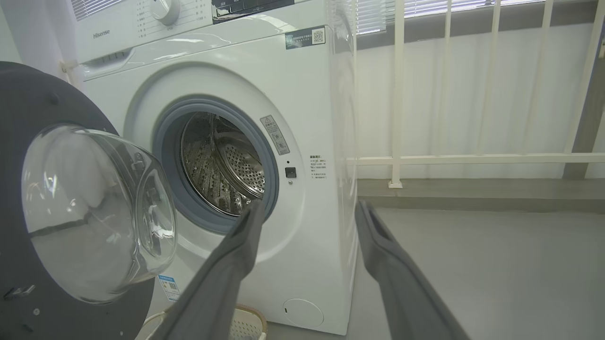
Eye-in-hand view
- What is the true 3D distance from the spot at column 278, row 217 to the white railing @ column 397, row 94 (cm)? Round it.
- Approx. 86 cm
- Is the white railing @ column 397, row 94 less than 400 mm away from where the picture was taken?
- No
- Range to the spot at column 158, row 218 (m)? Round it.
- Approx. 0.42 m
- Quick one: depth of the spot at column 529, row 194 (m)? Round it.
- Approx. 1.01 m
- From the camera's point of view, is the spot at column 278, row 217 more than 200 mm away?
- Yes
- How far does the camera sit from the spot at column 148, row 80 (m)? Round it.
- Approx. 0.48 m
